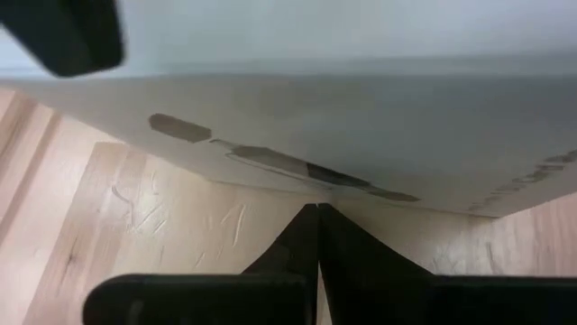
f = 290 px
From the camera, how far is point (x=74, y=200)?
about 146 millimeters

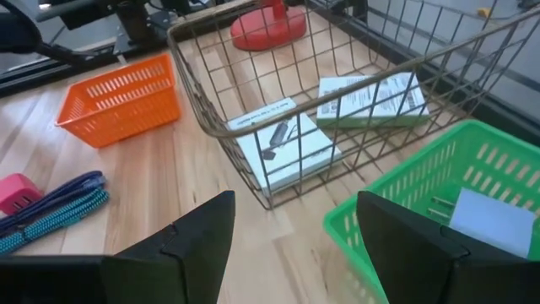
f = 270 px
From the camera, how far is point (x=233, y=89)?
about 423 millimeters

